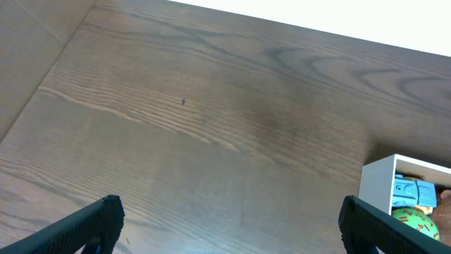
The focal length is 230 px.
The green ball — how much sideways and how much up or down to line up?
0.276 m to the right and 0.198 m down to line up with the green ball.
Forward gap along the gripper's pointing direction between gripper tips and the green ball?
Approximately 0.179 m.
